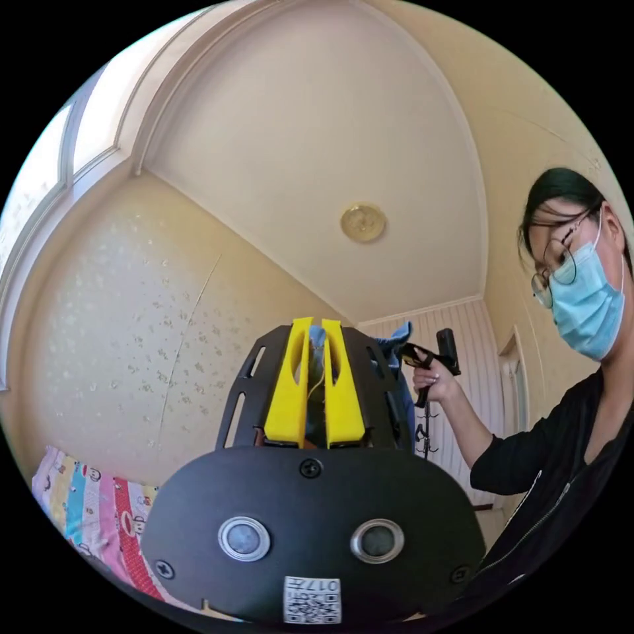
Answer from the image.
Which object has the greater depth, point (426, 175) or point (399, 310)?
Point (399, 310)
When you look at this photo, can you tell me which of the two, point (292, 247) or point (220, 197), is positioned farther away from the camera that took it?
Point (292, 247)
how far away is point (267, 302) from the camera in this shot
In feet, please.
7.9 feet
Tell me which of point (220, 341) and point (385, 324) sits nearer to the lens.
Point (220, 341)
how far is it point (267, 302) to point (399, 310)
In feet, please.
8.1 feet
